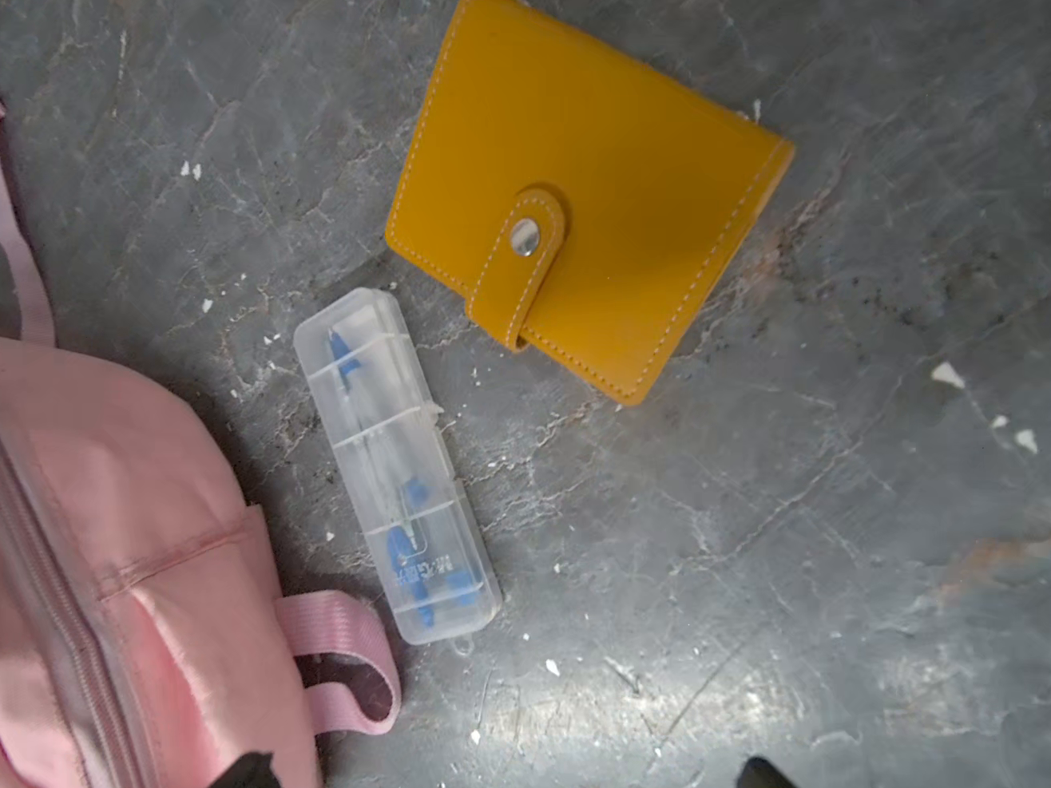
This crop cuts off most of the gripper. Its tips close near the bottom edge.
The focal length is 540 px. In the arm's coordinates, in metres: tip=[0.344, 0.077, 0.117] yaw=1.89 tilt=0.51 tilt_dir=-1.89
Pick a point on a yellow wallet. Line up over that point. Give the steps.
Yellow wallet: pixel (588, 218)
Where the gripper would land: (624, 573)
Gap right in the picture ≈ -0.009 m
Gap up in the picture ≈ 0.107 m
Picture right, in the arm's axes = (cos(yaw), sin(yaw)) = (cos(1.89), sin(1.89)) = (-0.314, 0.949)
Picture up, in the arm's axes = (-sin(yaw), cos(yaw)) = (-0.949, -0.314)
Move = gap right * picture right + gap up * picture up = -0.009 * (-0.314, 0.949) + 0.107 * (-0.949, -0.314) = (-0.099, -0.042) m
Target = tip + move = (0.344, 0.077) + (-0.099, -0.042) = (0.245, 0.035) m
Length of the move = sqrt((-0.099)^2 + (-0.042)^2) = 0.108 m
Lined up already (within 0.02 m)? 0.108 >= 0.02, so no
